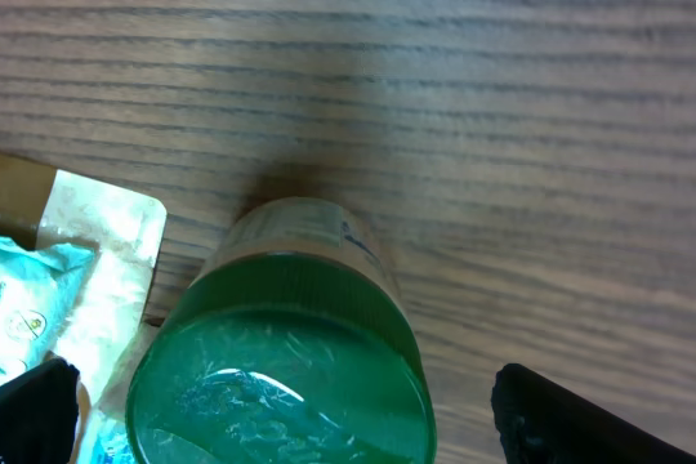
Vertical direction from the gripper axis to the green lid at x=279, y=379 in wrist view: Up.
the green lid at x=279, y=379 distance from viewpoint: 0.08 m.
